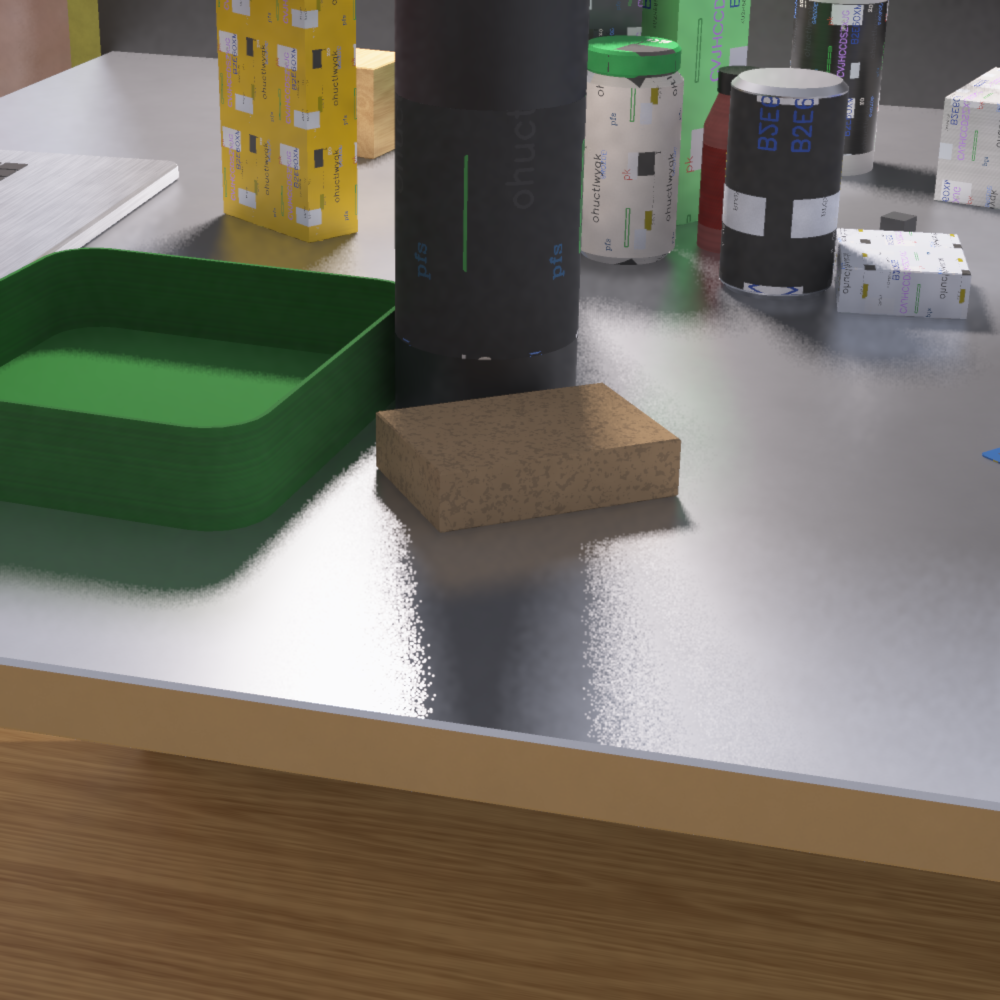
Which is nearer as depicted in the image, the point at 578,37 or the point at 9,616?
the point at 9,616

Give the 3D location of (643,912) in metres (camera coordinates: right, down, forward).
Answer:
(0.133, 0.382, 1.827)

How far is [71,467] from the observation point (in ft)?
2.72

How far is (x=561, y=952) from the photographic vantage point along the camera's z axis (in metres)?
1.77

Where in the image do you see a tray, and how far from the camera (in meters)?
[185, 374], 0.991 meters

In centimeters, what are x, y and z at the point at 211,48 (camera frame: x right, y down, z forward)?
(-25.8, -40.4, 176.5)

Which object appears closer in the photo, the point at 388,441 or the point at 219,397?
the point at 388,441

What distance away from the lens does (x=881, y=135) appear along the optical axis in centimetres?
153.2

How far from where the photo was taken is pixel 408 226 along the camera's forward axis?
90.3 cm

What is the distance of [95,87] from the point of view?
5.388ft

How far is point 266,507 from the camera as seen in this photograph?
0.83 meters

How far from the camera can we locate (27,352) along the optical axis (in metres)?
1.02

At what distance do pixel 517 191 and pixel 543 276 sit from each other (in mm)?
43

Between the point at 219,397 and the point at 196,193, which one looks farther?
the point at 196,193

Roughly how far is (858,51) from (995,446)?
1.741 feet

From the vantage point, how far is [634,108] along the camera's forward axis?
115.0 centimetres

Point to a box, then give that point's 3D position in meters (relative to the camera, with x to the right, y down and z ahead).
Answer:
[901,274], at (0.224, -0.126, 1.100)

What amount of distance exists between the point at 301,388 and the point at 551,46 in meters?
0.18

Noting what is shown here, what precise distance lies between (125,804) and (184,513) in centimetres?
122.2
